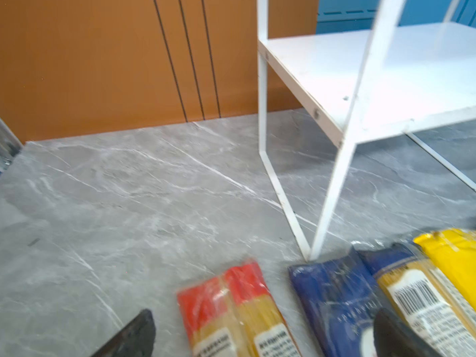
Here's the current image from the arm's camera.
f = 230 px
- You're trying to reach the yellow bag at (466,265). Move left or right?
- right
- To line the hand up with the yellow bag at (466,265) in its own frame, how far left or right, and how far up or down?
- 20.9 centimeters to the right and 7.8 centimeters down
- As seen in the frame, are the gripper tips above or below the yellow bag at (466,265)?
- below
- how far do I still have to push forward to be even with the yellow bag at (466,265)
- 11.2 centimeters
